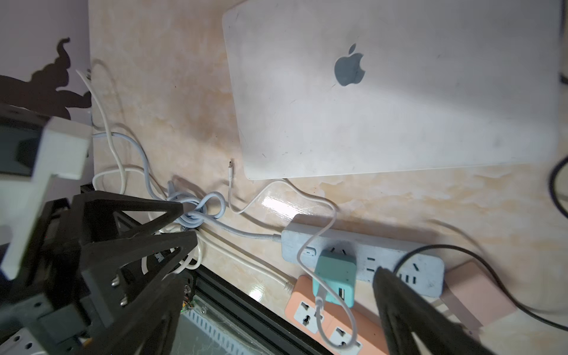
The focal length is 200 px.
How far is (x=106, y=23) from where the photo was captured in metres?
0.384

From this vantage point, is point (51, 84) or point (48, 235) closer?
point (48, 235)

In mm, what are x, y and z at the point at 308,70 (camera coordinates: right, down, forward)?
(35, -113, 234)

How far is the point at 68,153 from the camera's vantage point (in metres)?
0.123

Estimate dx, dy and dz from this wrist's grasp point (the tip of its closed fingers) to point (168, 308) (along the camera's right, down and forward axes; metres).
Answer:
(-0.047, 0.002, -0.011)

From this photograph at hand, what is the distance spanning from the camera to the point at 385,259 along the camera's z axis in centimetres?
21.8

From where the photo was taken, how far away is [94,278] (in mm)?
129

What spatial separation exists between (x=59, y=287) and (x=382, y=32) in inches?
12.81

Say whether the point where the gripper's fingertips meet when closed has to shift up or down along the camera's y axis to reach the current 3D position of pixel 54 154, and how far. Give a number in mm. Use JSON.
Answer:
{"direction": "up", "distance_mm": 61}

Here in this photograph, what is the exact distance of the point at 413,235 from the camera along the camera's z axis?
228mm

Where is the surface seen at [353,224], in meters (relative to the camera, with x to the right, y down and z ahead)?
(0.095, 0.061, 0.254)

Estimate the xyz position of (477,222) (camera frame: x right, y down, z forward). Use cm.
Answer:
(20.4, 4.7, 20.3)

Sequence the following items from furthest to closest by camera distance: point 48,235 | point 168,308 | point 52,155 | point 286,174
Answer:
1. point 286,174
2. point 48,235
3. point 52,155
4. point 168,308

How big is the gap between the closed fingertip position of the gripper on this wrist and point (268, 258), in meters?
0.234

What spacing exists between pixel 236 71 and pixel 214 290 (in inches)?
14.12

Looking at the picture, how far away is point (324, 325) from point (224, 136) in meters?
0.284

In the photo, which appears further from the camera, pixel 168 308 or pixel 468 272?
pixel 468 272

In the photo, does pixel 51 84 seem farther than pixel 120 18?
Yes

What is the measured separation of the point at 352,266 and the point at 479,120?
6.94 inches

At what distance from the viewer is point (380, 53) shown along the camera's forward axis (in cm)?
20.3

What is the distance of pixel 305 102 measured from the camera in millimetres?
241

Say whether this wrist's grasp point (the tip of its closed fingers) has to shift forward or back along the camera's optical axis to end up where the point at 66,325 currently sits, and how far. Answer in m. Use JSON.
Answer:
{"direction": "forward", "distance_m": 0.033}

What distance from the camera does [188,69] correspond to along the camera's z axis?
1.048 ft

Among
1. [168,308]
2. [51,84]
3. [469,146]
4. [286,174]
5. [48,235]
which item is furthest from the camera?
[51,84]

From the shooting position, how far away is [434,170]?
0.210 meters

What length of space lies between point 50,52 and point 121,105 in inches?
6.42

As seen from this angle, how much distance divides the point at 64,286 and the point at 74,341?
0.123 ft
